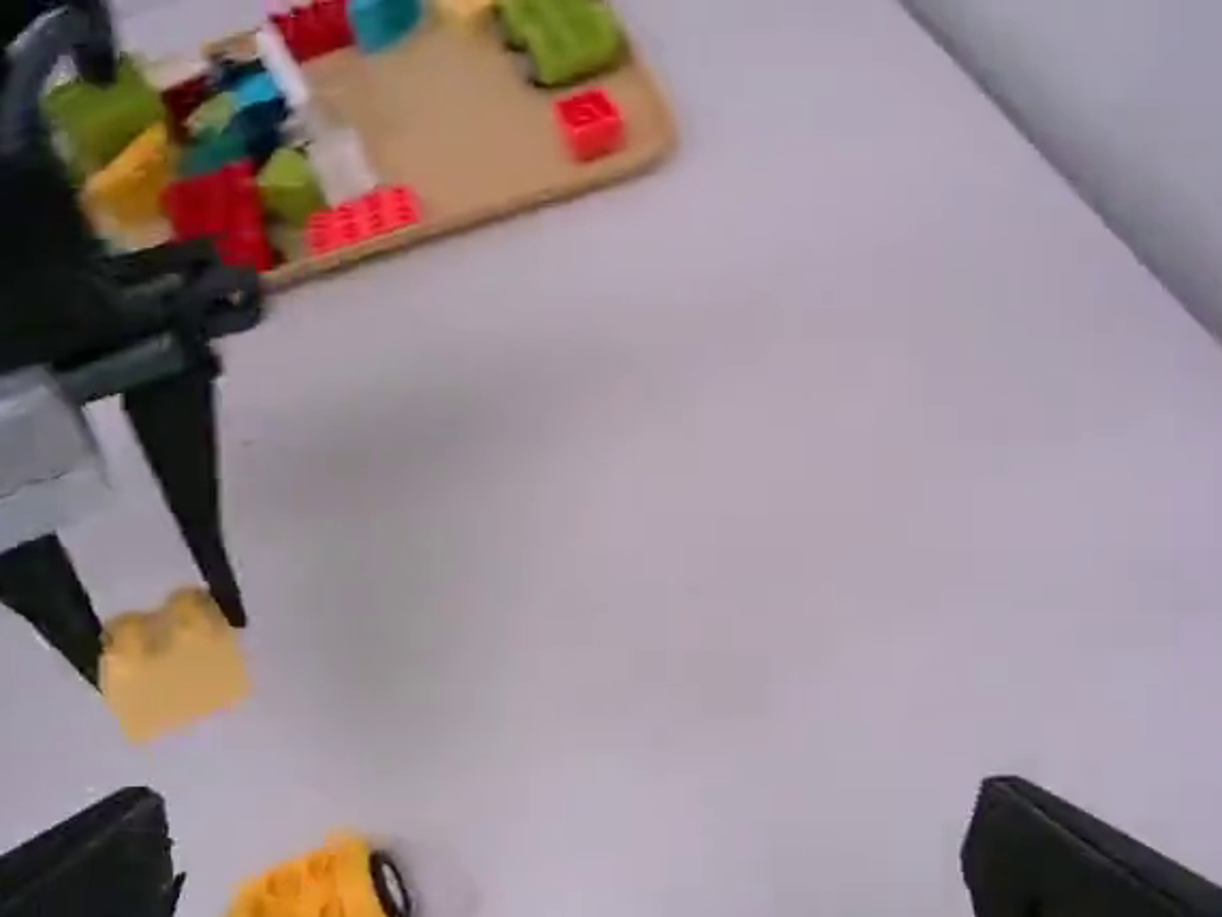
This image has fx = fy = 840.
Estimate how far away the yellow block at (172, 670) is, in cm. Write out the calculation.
Actual size ≈ 3.2 cm
Edge pixels: (145, 610), (195, 721)
Apparent size = √((195 − 145)² + (721 − 610)²) = 122 px
Distance = focal length × actual size / apparent size = 840 × 3.2 / 122 = 22.0 cm
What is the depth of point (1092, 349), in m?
0.379
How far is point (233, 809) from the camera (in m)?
0.335
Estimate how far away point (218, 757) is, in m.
0.346
